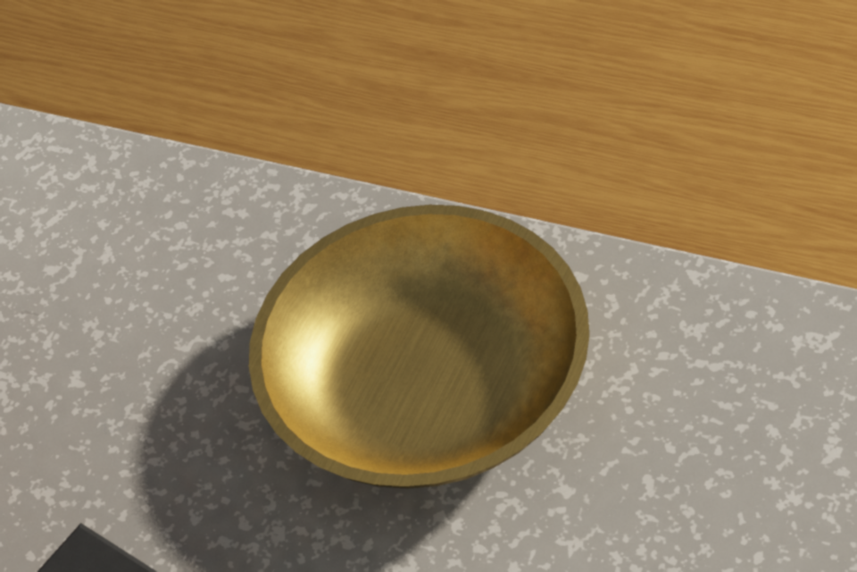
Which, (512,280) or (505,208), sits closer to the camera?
(512,280)

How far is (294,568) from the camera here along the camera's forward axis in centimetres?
48.2

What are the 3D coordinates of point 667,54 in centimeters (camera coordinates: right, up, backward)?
(18.4, 17.8, -165.2)

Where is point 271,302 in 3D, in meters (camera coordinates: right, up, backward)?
(-0.037, -0.004, -0.504)

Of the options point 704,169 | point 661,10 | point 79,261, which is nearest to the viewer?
point 79,261

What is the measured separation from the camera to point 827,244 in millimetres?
1524

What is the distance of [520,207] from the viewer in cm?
158.1

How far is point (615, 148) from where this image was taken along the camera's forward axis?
1.603 metres

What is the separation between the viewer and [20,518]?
0.500 meters

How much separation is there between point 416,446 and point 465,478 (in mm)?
25

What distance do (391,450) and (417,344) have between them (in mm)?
30

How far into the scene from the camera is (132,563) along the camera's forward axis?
44.0cm

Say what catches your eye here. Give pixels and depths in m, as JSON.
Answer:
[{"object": "bowl", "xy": [419, 346], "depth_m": 0.509}]

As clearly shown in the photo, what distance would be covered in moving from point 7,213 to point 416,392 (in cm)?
12.8

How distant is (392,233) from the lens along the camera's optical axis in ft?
1.692

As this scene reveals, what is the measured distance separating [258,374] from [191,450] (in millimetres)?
28

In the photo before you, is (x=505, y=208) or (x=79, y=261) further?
(x=505, y=208)

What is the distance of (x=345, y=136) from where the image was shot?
1.647 metres
